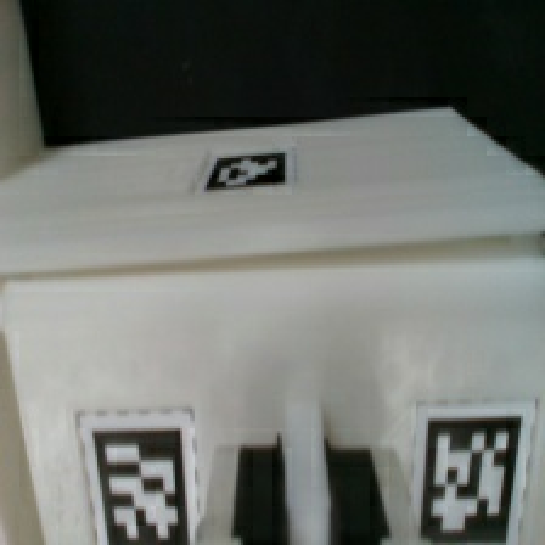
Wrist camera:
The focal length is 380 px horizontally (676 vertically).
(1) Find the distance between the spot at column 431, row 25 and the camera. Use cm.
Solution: Roughly 12.0 centimeters
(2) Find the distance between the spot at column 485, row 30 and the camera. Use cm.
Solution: Roughly 11.9 centimeters
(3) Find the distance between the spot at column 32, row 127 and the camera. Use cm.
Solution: Roughly 12.7 centimeters
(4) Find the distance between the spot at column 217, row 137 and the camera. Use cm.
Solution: Roughly 12.5 centimeters
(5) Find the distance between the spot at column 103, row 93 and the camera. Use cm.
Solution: Roughly 12.8 centimeters
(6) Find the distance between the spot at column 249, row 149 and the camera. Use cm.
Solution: Roughly 9.3 centimeters
